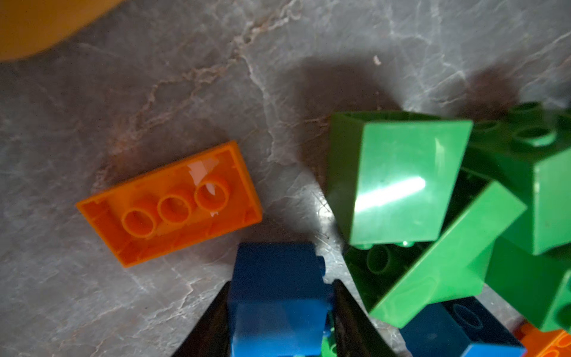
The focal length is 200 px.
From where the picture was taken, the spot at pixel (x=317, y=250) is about 10.8 cm away.
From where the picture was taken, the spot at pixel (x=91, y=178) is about 8.7 cm away.
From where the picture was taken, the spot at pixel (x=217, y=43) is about 7.3 cm away.
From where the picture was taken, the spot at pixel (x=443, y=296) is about 10.5 cm away.
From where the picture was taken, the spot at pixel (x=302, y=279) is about 8.6 cm away.
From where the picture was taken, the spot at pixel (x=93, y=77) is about 7.4 cm away.
